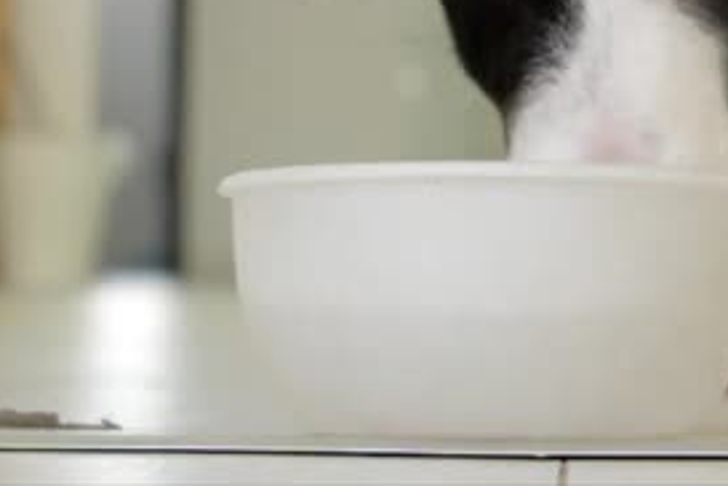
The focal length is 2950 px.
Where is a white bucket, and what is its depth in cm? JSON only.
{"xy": [54, 206], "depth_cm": 464.3}
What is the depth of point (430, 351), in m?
2.165
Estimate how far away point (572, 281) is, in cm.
215.3
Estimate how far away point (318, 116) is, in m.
2.784
